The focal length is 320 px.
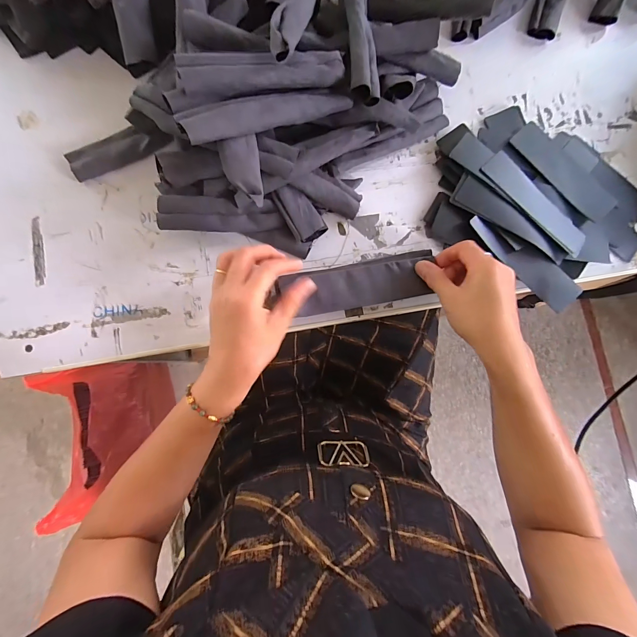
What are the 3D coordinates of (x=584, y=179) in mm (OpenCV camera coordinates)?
(335, -175, 405)

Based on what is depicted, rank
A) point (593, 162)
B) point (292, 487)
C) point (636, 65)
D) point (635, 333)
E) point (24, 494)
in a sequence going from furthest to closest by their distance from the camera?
point (635, 333), point (24, 494), point (636, 65), point (593, 162), point (292, 487)

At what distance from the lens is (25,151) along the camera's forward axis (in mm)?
376

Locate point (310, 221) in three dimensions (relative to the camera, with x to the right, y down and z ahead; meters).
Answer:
(-0.010, -0.110, 0.366)

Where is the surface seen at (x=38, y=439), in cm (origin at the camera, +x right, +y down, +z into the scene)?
(-90.8, 39.2, 104.3)

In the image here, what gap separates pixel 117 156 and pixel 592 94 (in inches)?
24.61

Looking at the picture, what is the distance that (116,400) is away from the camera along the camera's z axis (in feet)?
2.755

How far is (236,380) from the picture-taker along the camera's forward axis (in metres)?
0.301

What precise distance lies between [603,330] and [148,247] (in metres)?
1.538

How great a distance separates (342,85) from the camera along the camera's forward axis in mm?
353

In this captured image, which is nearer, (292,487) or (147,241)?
(292,487)

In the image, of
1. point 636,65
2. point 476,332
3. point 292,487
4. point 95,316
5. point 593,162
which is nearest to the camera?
point 292,487

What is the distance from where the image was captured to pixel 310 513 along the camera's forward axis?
23.7cm

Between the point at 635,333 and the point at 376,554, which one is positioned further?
the point at 635,333

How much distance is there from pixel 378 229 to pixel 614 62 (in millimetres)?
433

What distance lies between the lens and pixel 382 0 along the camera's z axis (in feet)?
1.298

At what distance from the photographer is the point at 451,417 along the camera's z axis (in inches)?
44.72

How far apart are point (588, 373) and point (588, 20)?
116.2 cm

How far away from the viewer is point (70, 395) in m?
0.803

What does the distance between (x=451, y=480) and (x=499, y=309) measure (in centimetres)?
102.4

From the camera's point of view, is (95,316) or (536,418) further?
(95,316)

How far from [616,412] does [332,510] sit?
4.739 feet

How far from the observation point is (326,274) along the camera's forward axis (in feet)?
1.160
